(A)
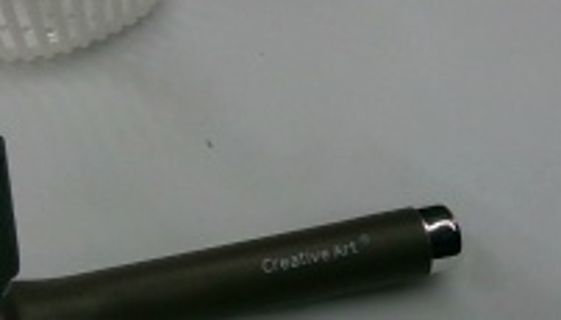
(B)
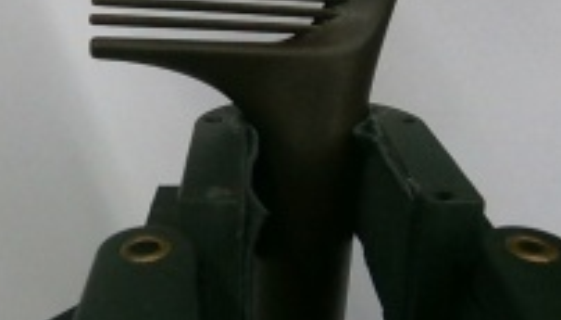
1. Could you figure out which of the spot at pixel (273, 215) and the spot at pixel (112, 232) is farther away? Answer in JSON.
{"result": "spot at pixel (112, 232)"}
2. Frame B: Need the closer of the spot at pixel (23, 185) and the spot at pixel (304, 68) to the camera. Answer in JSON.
{"result": "spot at pixel (304, 68)"}
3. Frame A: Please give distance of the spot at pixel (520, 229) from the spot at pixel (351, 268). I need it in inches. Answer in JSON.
{"result_in": 2.5}
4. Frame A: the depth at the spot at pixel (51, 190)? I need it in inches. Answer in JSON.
{"result_in": 7.2}
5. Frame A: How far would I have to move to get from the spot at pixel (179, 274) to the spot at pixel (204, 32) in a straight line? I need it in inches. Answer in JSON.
{"result_in": 4.1}
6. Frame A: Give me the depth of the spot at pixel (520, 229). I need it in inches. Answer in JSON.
{"result_in": 7.4}
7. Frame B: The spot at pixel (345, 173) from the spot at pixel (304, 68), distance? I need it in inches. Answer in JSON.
{"result_in": 0.7}
